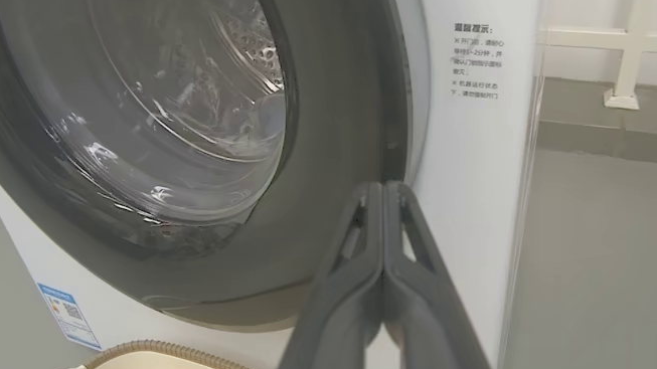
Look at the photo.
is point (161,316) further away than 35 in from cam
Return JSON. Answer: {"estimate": false}
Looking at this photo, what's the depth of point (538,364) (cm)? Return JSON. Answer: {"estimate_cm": 60.4}
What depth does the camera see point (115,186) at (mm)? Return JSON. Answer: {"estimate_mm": 463}
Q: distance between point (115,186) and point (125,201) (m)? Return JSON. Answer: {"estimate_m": 0.018}
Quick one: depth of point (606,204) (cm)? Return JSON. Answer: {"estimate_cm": 81.1}
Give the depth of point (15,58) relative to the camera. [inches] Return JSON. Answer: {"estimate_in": 17.1}
